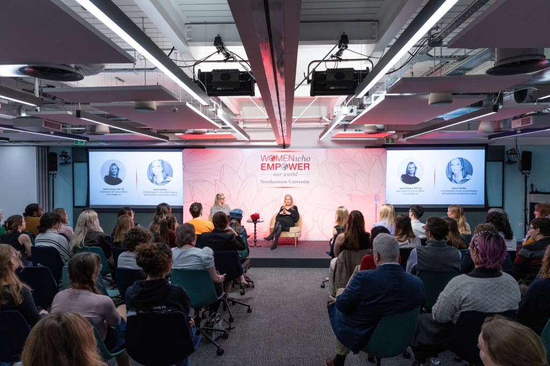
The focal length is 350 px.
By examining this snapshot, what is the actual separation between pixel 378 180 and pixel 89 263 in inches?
335

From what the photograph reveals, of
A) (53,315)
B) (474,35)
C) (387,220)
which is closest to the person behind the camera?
(53,315)

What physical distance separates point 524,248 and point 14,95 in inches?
220

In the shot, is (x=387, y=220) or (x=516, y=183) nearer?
(x=387, y=220)

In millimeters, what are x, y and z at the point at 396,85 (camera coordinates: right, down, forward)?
(1221, -980, 3545)

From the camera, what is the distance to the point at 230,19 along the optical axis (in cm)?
393

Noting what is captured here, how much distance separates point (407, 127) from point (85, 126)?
25.3ft

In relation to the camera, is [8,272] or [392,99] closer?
[8,272]

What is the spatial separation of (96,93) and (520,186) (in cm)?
1097

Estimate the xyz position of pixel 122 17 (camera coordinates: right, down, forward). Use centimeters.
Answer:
(-78, -84, 179)

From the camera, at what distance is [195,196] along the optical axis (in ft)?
32.7

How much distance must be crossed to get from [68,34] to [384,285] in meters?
2.51

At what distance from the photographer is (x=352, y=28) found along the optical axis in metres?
3.98

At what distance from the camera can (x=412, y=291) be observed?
2393mm

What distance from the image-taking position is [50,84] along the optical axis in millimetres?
6035

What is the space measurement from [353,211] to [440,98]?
5.80 ft

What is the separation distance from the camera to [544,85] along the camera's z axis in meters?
5.14

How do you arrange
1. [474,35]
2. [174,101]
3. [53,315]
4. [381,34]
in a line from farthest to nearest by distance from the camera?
[174,101], [381,34], [474,35], [53,315]

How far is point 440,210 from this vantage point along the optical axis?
995cm

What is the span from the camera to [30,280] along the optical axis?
354cm

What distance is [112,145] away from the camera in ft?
34.3

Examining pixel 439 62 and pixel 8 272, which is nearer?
pixel 8 272

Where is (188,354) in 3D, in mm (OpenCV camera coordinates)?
(-594, 1180, 2422)
